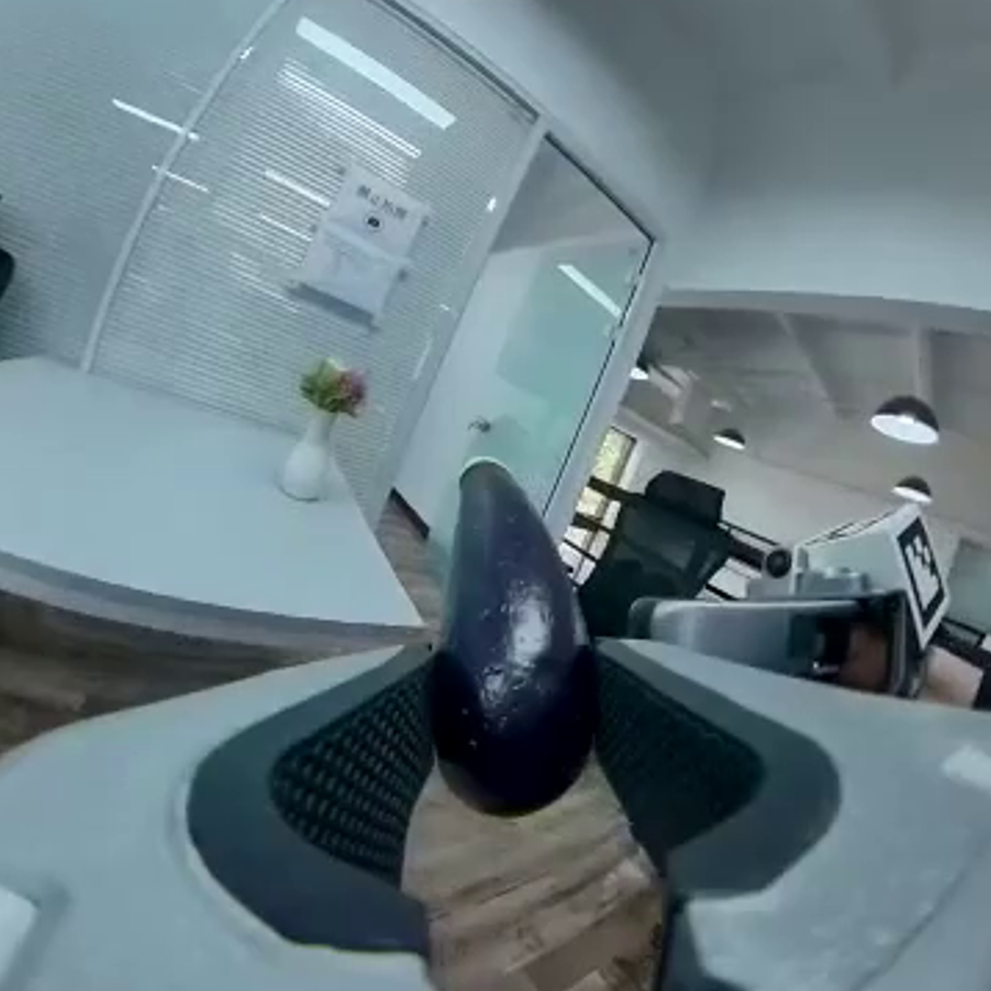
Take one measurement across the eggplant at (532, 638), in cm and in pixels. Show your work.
True size ≈ 3.8 cm
Endpoints: (441, 638), (588, 638)
Apparent size = 588 - 441 = 147 px
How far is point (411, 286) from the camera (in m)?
1.490
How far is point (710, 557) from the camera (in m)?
1.518
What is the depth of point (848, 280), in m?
1.550
